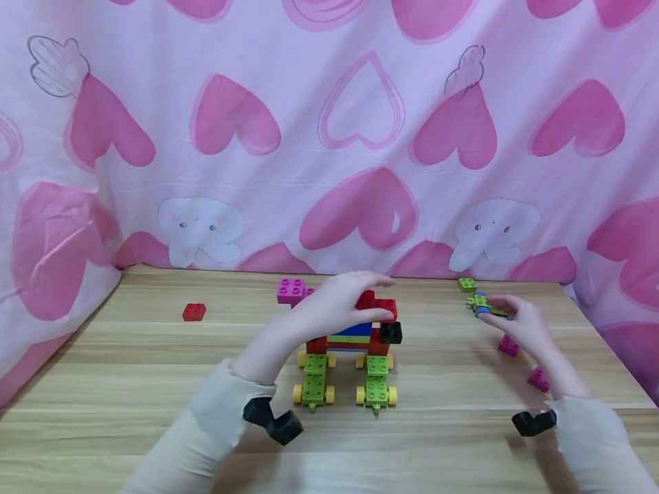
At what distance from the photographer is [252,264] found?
0.732 meters

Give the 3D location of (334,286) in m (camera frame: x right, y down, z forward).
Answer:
(0.006, 0.049, 0.360)

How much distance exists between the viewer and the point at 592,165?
552mm

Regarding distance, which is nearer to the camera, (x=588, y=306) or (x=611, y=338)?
(x=611, y=338)

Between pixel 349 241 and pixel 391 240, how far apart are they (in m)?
0.090

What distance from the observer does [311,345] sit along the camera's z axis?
19.50 inches

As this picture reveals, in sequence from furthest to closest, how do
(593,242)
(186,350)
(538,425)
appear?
1. (593,242)
2. (186,350)
3. (538,425)

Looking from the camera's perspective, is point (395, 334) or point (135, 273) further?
point (135, 273)

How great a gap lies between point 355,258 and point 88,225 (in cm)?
48.0

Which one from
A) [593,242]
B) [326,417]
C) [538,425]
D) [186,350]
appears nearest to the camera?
[538,425]

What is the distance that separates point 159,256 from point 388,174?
0.523 m

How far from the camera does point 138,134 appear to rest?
557 mm

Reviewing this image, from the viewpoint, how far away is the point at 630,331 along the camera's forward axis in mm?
574

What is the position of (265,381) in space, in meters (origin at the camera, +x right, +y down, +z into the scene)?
(-0.066, 0.157, 0.342)

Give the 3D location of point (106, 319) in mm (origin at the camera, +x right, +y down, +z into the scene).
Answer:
(-407, 148, 624)

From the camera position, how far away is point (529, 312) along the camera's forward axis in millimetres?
457

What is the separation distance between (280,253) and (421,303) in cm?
32.7

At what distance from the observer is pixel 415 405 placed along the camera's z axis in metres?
0.491

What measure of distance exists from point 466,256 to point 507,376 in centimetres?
27.5

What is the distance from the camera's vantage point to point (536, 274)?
71.6 cm

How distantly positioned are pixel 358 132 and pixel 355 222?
19.5 cm

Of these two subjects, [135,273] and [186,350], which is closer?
[186,350]

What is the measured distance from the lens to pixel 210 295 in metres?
0.680
